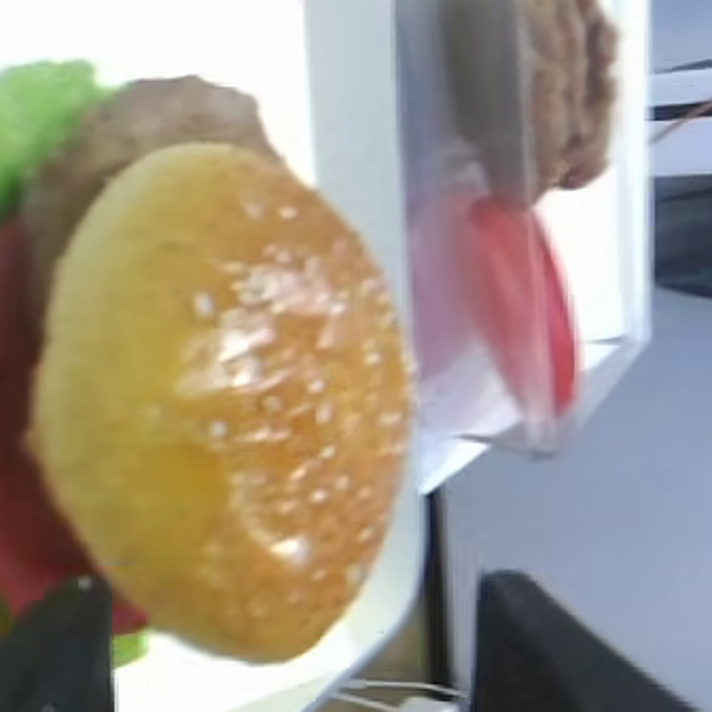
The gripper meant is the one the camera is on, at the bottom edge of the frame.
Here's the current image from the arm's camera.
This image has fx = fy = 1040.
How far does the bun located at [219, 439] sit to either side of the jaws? Close to 0.4 inches left.
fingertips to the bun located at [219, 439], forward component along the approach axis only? Something like 1.6 inches.
